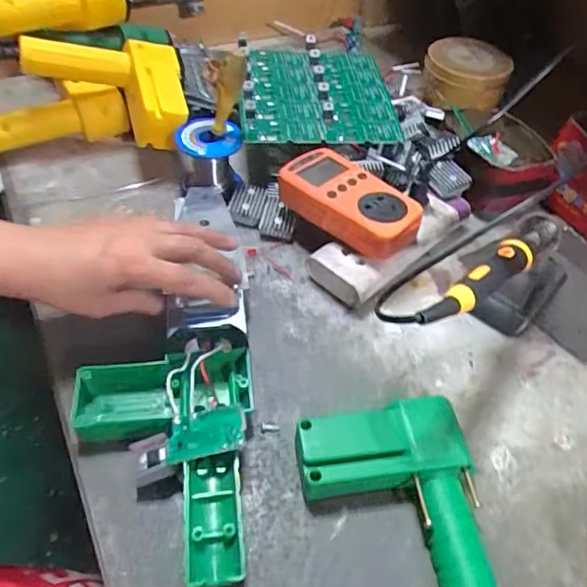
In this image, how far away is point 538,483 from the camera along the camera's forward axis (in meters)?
0.36

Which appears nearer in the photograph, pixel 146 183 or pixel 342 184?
pixel 342 184

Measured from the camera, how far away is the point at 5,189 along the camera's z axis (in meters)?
0.52

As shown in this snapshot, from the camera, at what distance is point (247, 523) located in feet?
1.10

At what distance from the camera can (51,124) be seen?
52.8 centimetres

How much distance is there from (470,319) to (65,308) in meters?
0.32

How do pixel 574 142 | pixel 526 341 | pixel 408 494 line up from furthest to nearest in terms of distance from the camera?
pixel 574 142 > pixel 526 341 > pixel 408 494

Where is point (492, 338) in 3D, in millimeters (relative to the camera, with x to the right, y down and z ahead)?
(169, 38, 443)

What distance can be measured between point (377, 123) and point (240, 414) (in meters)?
0.34

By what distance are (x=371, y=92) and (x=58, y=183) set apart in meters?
0.34

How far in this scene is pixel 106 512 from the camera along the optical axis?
1.091 ft

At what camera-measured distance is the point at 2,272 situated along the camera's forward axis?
353 millimetres

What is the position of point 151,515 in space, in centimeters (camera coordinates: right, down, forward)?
(-9.0, 14.0, 33.4)

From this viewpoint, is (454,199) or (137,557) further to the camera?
(454,199)

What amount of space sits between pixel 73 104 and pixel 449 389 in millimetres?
454

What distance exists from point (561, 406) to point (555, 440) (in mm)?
33

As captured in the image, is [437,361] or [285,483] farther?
[437,361]

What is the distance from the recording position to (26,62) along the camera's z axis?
494mm

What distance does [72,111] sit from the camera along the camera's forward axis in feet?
1.76

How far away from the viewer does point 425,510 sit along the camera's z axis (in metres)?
0.33

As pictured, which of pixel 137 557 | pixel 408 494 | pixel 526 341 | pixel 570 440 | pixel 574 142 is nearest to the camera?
pixel 137 557

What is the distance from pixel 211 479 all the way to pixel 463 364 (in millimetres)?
218

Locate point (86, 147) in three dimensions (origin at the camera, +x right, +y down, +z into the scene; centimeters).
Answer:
(-22.5, -15.8, 56.9)
